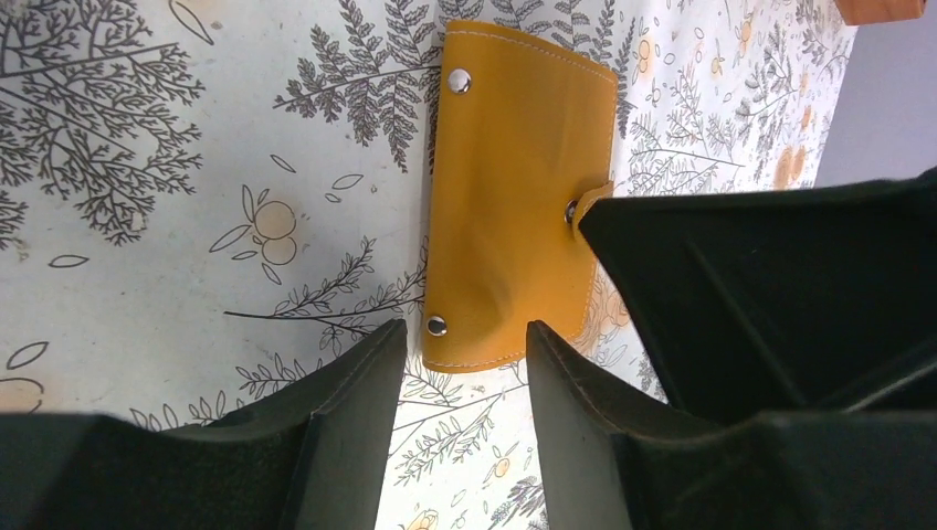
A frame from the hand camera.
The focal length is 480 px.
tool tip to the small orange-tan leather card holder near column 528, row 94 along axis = 50 mm
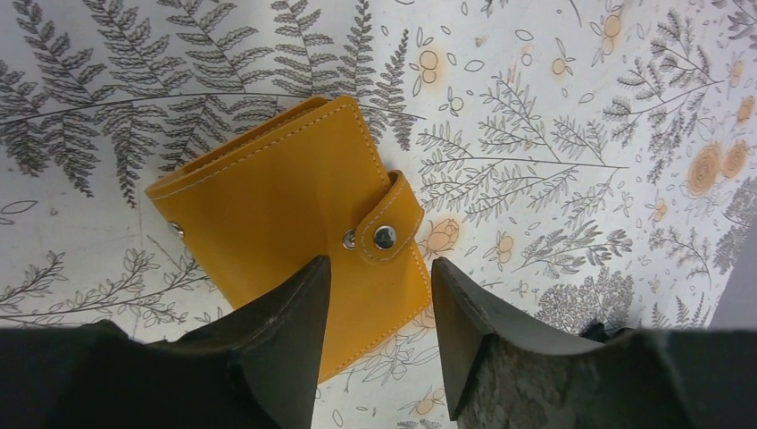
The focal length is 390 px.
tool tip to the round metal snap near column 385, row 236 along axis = 11 mm
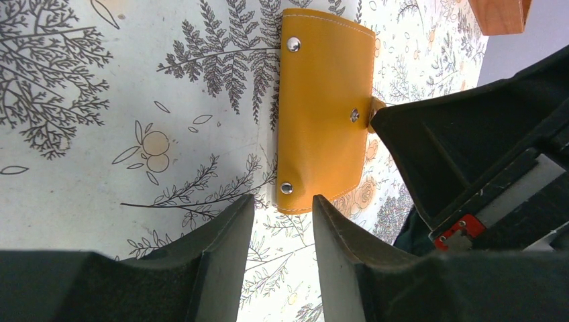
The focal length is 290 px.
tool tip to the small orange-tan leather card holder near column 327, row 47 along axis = 58 mm
